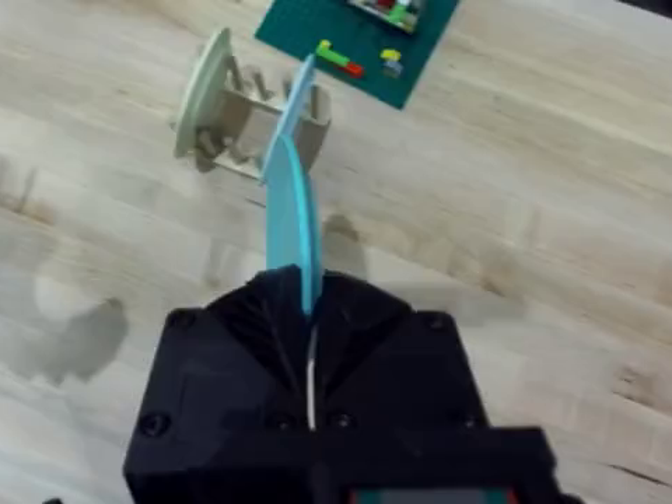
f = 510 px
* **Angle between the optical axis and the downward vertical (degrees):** 7
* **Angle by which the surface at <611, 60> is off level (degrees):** 0
